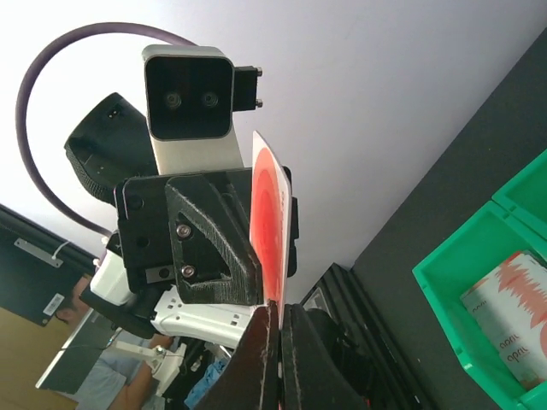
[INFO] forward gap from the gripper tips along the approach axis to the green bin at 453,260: 25.4 cm.
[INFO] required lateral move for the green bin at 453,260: Right.
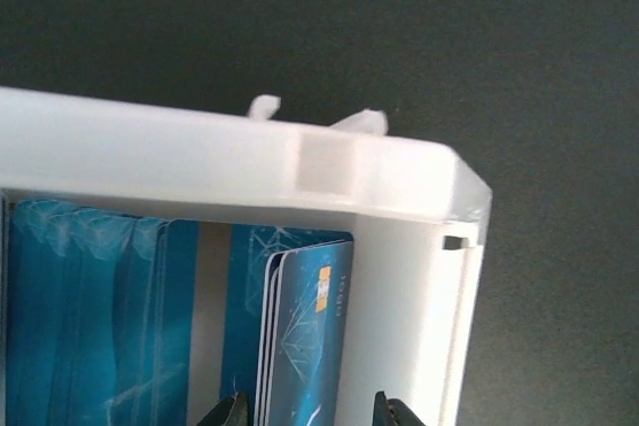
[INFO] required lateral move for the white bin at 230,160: Left.
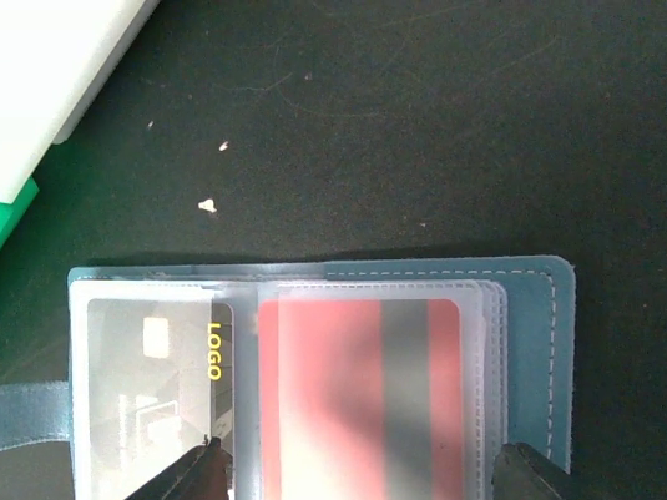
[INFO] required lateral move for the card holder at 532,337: Right.
